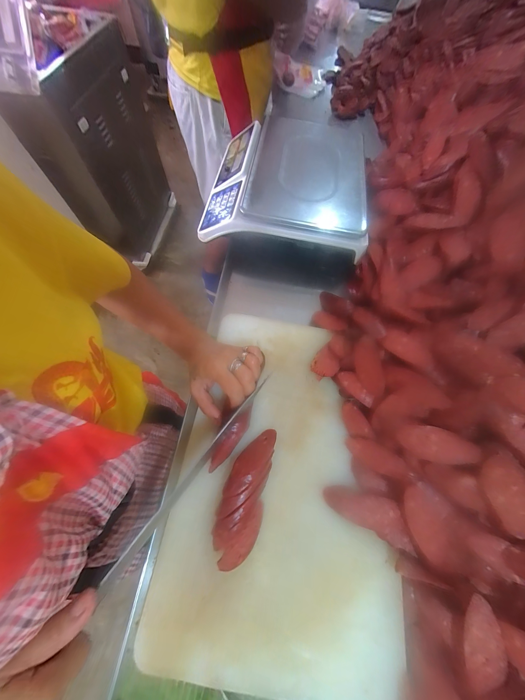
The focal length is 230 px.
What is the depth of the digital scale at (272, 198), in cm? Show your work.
Edge pixels: (197, 229), (368, 227)
Physical size ≈ 37.3 cm
Size in pixels = √((368 − 197)² + (229 − 227)²) = 171 px
Distance = focal length × physical size / size in pixels = 230 × 37.3 / 171 = 50.2 cm
